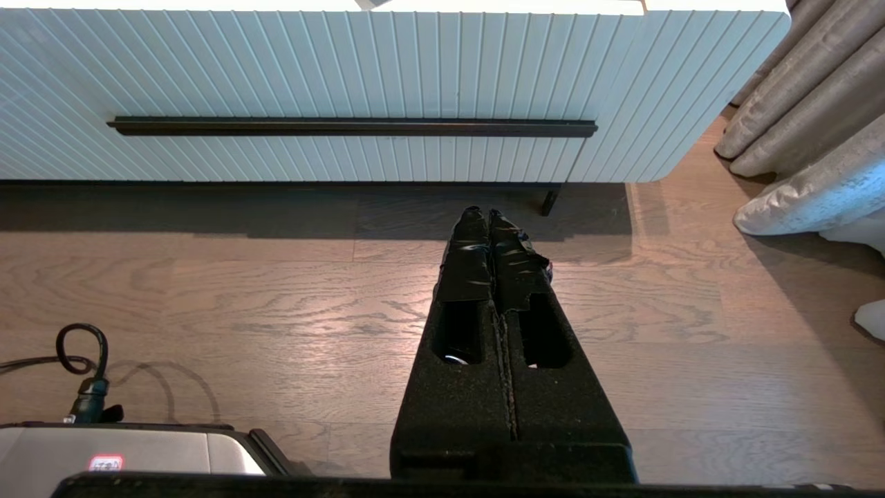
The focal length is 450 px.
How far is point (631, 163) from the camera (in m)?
0.627
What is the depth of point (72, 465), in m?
0.419
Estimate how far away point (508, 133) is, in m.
0.551
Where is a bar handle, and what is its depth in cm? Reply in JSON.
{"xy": [350, 126], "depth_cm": 54.6}
